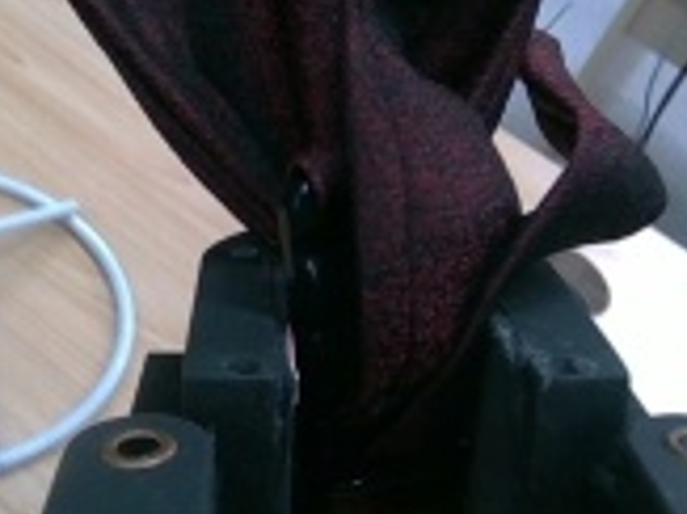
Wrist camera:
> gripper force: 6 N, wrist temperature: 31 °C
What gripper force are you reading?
6 N
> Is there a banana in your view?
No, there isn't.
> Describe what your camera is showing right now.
My dark gripper jaws are around a piece of dark red and black fabric that fills the upper middle of the view. Below it is a light wood-look surface, with a pale cable or tube curving in at the left. Something white lies to the right, and thin dark wires show in the upper right corner.
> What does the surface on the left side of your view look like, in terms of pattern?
It has a light brown wood-grain pattern.
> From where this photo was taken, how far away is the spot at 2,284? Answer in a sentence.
The depth is 31.2 cm.
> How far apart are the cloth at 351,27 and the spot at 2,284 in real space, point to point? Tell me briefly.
Best guess: 25.4 cm.
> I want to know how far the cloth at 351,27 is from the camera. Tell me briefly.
9.0 cm, roughly.
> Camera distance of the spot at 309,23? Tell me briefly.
About 9.2 cm from the camera.
